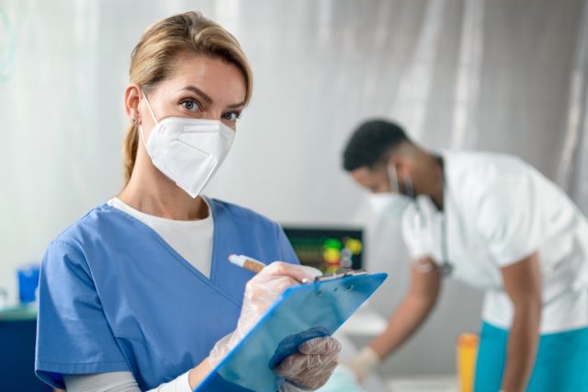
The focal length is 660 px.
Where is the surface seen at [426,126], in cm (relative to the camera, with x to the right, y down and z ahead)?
(68, -35, 337)

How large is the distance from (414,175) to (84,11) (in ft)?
5.58

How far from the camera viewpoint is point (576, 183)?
131 inches

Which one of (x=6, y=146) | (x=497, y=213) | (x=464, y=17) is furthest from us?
(x=464, y=17)

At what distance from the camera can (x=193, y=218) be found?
1.14m

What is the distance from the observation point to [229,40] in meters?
1.07

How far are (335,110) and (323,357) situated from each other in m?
2.34

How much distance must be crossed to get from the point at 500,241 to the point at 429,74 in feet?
5.46

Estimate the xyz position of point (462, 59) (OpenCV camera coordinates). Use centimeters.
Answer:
(86, -70, 339)

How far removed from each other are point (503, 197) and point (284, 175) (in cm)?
145

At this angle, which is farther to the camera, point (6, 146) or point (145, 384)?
point (6, 146)

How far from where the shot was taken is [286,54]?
3.20 metres

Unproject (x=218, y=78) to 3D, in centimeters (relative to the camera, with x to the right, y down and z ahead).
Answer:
(-12, -18, 104)

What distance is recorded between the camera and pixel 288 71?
320 centimetres

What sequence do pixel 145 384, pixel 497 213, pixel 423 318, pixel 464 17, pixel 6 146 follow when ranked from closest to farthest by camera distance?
pixel 145 384, pixel 497 213, pixel 423 318, pixel 6 146, pixel 464 17

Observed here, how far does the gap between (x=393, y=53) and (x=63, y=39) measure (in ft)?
5.15

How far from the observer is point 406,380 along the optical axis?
3471mm

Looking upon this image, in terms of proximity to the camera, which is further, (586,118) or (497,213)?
(586,118)

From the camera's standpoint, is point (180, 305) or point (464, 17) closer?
point (180, 305)

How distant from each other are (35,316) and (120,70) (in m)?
1.32

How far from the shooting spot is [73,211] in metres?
2.93

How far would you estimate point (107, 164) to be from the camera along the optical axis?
2.96 m

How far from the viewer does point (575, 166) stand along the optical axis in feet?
11.3
